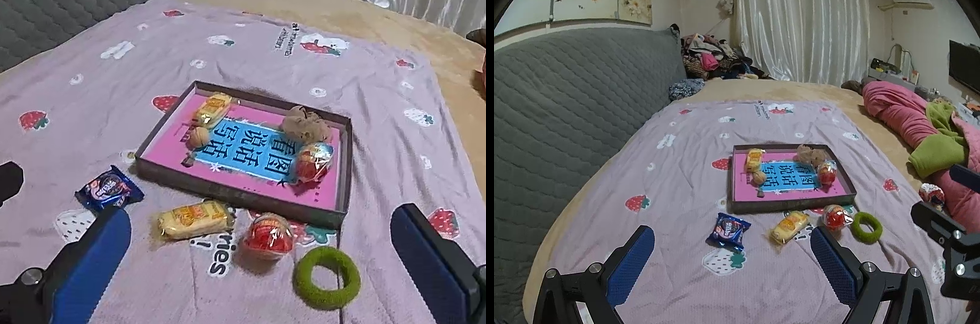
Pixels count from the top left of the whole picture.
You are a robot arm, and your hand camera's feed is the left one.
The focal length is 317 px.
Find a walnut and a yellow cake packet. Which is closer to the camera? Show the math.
Walnut: at (197, 138), depth ≈ 48.2 cm
Yellow cake packet: at (195, 220), depth ≈ 35.7 cm
Depths: 35.7 < 48.2
Closer: yellow cake packet
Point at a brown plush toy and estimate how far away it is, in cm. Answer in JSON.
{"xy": [307, 123], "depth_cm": 49.5}
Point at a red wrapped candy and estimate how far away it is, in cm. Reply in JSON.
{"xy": [270, 238], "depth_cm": 31.8}
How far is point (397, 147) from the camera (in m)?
0.555
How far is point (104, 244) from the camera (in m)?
0.088
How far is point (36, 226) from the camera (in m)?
0.308
